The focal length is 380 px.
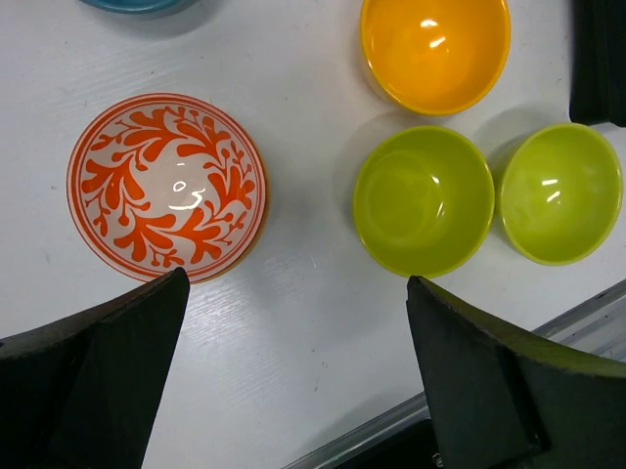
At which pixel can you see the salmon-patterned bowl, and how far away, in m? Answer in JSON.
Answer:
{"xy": [166, 186], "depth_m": 0.272}

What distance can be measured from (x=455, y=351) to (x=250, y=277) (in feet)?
0.764

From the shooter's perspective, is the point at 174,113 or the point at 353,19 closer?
the point at 174,113

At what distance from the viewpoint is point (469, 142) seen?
0.282m

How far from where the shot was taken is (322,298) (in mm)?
330

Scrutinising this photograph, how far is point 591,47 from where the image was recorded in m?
0.321

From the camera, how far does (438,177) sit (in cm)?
32.0

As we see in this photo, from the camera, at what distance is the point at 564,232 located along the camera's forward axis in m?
0.330

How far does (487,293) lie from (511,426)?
1.042 ft

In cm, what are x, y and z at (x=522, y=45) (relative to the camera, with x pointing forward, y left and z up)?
(33.4, -18.6, 16.9)

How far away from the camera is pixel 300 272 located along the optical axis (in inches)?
12.69

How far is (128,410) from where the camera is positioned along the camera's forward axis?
10.4 cm

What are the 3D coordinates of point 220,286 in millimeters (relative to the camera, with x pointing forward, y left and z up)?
(311, 74, -40)

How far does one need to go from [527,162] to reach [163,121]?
0.291 meters

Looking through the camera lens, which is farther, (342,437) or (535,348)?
(342,437)

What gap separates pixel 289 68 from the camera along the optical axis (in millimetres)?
298

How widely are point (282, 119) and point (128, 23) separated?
0.128 meters

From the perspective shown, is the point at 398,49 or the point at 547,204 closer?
the point at 398,49
